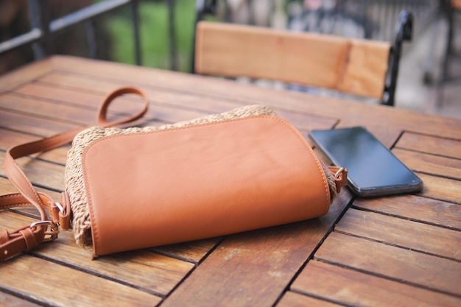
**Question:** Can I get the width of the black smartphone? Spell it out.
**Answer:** six centimetres

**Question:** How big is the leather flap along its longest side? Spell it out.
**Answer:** twenty-three centimetres

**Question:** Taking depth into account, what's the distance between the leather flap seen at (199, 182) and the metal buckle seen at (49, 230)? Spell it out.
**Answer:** sixteen centimetres

